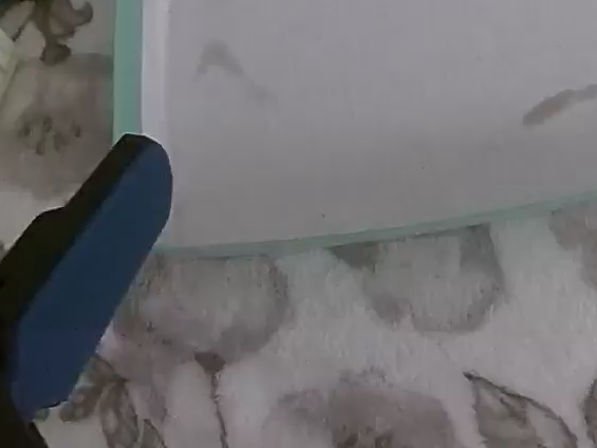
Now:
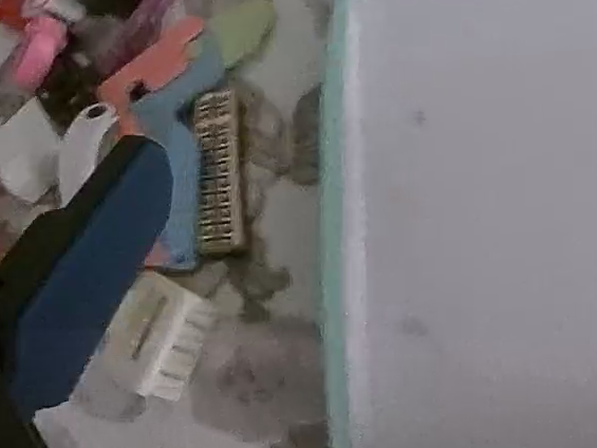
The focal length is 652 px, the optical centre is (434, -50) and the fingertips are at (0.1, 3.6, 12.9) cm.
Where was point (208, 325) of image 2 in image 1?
[7, 66]
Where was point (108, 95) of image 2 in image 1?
out of view
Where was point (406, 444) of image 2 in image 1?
[208, 189]
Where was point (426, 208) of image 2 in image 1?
out of view
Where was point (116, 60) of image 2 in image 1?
out of view
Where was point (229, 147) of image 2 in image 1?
out of view
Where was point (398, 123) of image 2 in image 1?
out of view
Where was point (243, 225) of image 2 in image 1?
out of view
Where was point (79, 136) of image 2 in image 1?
out of view
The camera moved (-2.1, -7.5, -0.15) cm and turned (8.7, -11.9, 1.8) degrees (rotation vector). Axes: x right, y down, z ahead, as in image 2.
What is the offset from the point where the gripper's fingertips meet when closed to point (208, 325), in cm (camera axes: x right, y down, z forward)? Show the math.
In image 1: (7, 66)
Lens distortion: too large to triangulate
Estimated depth ≈ 22.7 cm
Right of the camera ≈ -9.4 cm
Down from the camera ≈ 15.6 cm
Offset = (right, down, depth) − fingertips = (-9.4, 15.6, 22.7) − (0.1, 3.6, 12.9) = (-9.5, 12.0, 9.8) cm
Between the fingers? no
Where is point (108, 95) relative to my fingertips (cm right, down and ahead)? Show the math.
In image 1: out of view, so can't triangulate
Estimated depth ≈ 29.5 cm
Right of the camera ≈ -16.5 cm
Down from the camera ≈ 7.4 cm
Offset = (right, down, depth) − fingertips = (-16.5, 7.4, 29.5) − (0.1, 3.6, 12.9) = (-16.6, 3.8, 16.6) cm
Between the fingers? no
